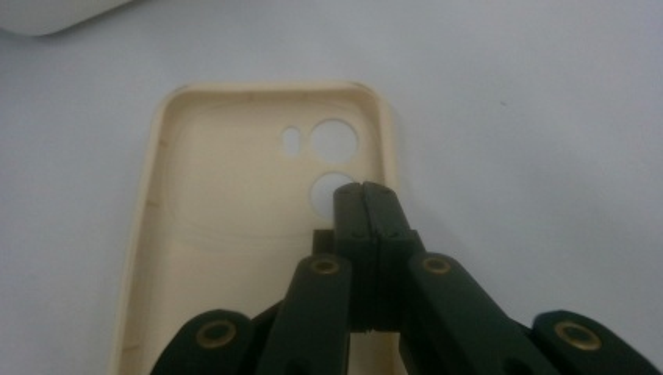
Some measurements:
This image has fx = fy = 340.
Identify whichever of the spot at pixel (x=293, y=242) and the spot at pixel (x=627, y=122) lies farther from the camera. the spot at pixel (x=627, y=122)
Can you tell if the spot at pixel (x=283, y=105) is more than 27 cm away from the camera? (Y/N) N
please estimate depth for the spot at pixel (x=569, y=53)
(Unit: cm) about 13.6 cm
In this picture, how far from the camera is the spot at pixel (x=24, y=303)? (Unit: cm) about 10.9 cm
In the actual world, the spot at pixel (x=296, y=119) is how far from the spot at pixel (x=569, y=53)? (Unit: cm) about 11.5 cm
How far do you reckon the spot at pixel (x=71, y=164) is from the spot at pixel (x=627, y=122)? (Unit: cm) about 20.6 cm
